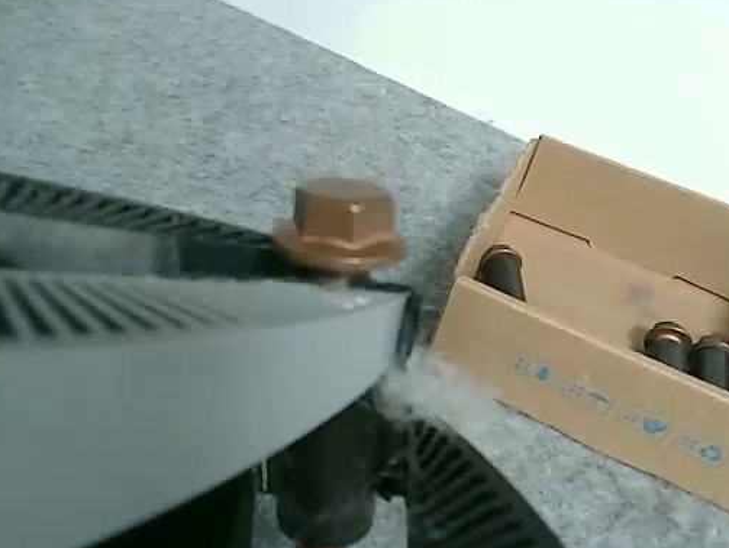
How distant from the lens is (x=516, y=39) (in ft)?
1.457

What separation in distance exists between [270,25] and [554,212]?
0.303 meters

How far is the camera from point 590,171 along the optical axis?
35.6cm

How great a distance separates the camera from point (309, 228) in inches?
3.93

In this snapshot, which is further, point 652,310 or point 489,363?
point 652,310

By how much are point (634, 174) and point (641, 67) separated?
4.12 inches

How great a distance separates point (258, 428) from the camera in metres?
0.069

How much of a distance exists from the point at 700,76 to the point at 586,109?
0.232ft

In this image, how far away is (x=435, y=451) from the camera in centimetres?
10.4

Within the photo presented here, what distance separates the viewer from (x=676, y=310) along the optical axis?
0.345 m

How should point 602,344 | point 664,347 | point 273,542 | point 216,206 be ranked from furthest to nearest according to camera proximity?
point 216,206, point 664,347, point 602,344, point 273,542

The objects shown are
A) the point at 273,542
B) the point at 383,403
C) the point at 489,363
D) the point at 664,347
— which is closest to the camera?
the point at 383,403

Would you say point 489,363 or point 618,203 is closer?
point 489,363

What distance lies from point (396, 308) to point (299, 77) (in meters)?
0.411

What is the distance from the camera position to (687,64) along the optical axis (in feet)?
1.304

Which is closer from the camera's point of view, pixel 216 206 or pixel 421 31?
pixel 216 206

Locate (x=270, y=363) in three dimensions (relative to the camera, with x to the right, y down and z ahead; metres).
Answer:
(-0.010, 0.010, 0.070)

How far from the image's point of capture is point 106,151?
0.360 metres

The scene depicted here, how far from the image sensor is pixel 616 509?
9.63 inches

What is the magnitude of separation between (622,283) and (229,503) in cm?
30.9

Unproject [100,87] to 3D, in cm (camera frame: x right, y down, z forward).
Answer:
(-16.4, -11.6, 41.2)

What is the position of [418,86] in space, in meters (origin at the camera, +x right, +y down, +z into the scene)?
(0.041, -0.143, 0.499)

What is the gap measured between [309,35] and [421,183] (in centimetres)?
20.6
